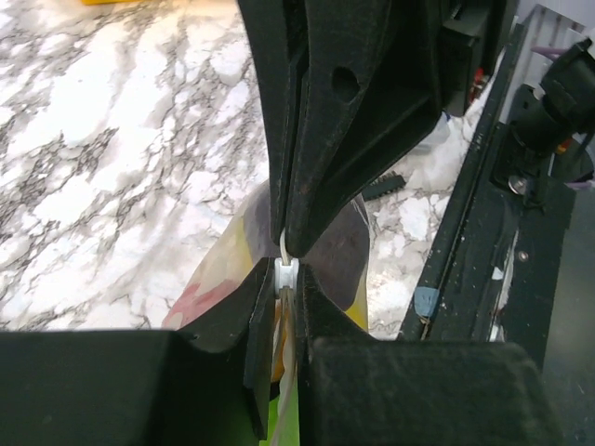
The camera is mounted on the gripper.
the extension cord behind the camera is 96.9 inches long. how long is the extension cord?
the extension cord is 96.9 inches long.
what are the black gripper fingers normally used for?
they're used for grabbing and holding objects.
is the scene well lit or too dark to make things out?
well lit, though the grippers look dark
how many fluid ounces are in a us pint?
16 fluid ounces
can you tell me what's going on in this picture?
black gripper fingers are meeting at a small white piece in front of a see-through bag with colorful contents, over a white and gray marbled surface.
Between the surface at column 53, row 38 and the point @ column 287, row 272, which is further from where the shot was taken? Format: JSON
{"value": "surface at column 53, row 38"}
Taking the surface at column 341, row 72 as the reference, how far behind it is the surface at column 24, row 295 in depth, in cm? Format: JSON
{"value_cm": 23.5}
